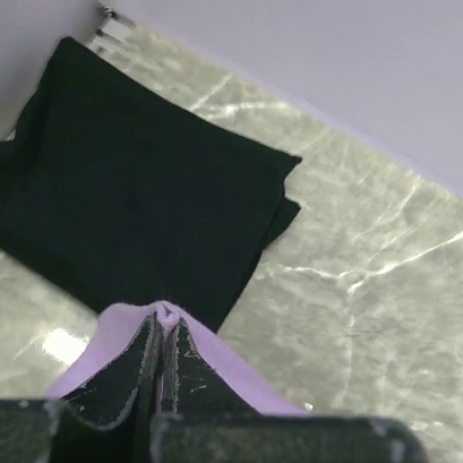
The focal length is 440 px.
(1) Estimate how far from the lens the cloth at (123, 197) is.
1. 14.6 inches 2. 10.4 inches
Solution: 1
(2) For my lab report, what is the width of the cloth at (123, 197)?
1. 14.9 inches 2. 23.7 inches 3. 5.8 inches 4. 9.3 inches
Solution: 4
